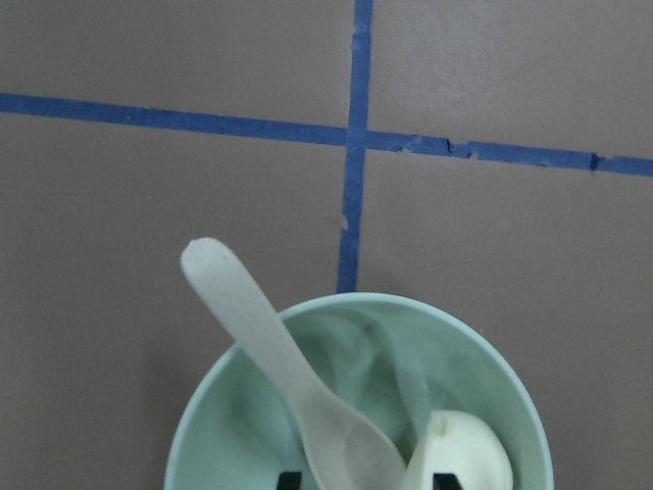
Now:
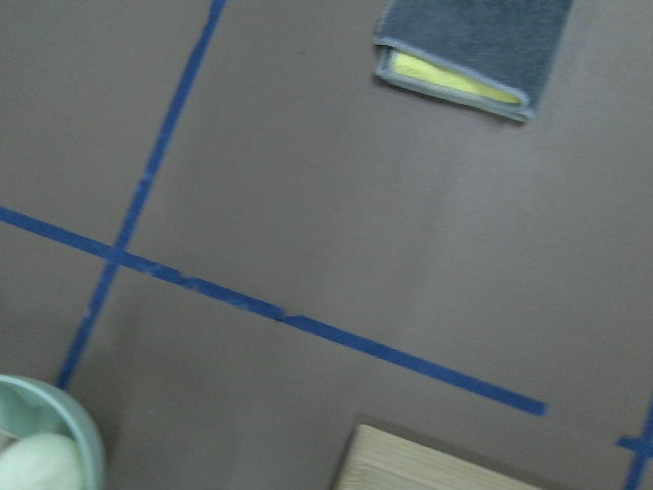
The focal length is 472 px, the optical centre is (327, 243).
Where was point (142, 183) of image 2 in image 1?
[357, 36]
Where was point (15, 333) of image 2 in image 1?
[251, 277]
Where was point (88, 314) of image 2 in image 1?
[347, 225]
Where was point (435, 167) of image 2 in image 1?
out of view
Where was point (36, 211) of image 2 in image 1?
[228, 107]
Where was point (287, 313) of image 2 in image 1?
[602, 158]
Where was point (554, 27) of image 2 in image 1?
out of view
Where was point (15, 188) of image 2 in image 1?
[189, 83]
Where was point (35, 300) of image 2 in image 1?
[265, 225]
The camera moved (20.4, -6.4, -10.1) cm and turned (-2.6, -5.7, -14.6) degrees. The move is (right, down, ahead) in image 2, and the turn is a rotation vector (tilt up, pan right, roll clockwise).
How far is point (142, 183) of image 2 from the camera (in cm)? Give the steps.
Same point in image 1: (357, 36)
Lens distortion: small
Without the rotation = (357, 36) rotated by (2.6, 5.7, 14.6) degrees = (462, 27)
Shift in x = 462 − 142 = 320 px
Pixels from centre = 462 − 327 = 135 px
Depth = (focal length × move right − pixels from centre × move ahead) / shift = (472 × 20.4 − 135 × (-10.1)) / 320 = (9628.8 − (-1363.5)) / 320 = 10992.3 / 320 = 34.4 cm
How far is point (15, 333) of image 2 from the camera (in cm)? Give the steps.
Same point in image 1: (251, 277)
Lens distortion: small
Without the rotation = (251, 277) rotated by (2.6, 5.7, 14.6) degrees = (295, 241)
Shift in x = 295 − 15 = 280 px
Pixels from centre = 295 − 327 = -32 px
Depth = (focal length × move right − pixels from centre × move ahead) / shift = (472 × 20.4 − (-32) × (-10.1)) / 280 = (9628.8 − 323.2) / 280 = 9305.6 / 280 = 33.2 cm
